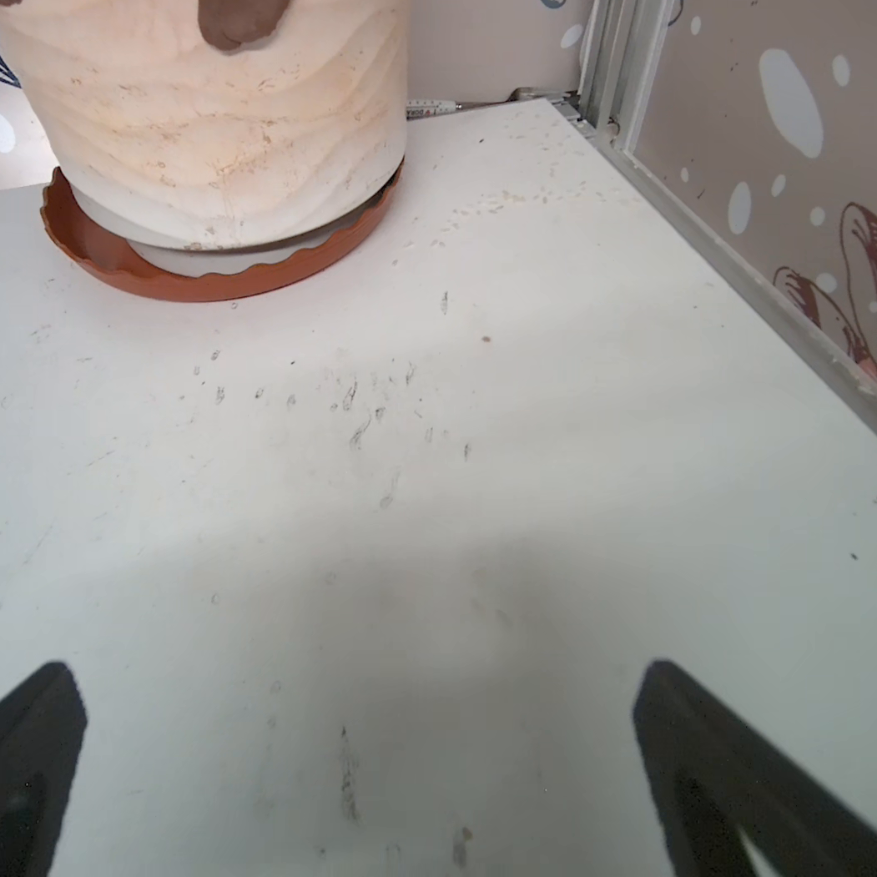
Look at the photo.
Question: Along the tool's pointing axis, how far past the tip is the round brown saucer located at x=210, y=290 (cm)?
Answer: Approx. 21.4 cm.

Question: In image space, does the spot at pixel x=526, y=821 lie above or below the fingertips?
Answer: Below.

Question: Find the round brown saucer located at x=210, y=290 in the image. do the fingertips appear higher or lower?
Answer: Lower.

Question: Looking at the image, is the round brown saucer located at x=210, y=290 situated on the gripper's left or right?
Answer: Left.

